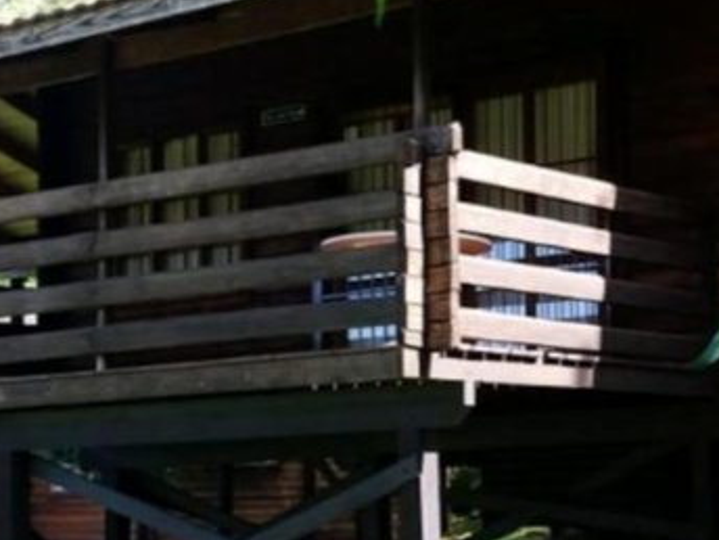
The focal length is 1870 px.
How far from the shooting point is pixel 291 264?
1036 cm

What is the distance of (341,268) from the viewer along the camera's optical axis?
1007 cm

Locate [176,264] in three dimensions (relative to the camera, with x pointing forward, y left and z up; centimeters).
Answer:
(1550, 152, 4)

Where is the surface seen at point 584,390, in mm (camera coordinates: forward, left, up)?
(11568, -1393, -746)

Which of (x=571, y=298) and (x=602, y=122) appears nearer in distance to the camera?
(x=571, y=298)

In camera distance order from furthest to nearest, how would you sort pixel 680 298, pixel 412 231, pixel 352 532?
pixel 352 532 > pixel 680 298 > pixel 412 231

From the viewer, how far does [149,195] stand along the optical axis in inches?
439

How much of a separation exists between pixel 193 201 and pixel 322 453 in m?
3.03

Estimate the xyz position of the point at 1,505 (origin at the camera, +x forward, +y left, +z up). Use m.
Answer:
(12.69, 2.45, -1.61)

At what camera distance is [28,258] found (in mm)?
12088

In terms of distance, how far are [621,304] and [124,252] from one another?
122 inches

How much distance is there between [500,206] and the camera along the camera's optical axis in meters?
13.5

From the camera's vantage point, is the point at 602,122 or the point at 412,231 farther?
the point at 602,122

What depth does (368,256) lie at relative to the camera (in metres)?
9.98

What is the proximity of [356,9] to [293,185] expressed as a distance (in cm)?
341

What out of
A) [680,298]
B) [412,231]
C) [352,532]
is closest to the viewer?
[412,231]

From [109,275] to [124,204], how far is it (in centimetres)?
380

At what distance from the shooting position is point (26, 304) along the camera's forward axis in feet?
39.8

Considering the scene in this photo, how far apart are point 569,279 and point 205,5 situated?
2663 millimetres

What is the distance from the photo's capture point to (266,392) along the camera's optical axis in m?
11.0

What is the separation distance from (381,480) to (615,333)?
1681mm

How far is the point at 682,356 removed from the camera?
1196 centimetres
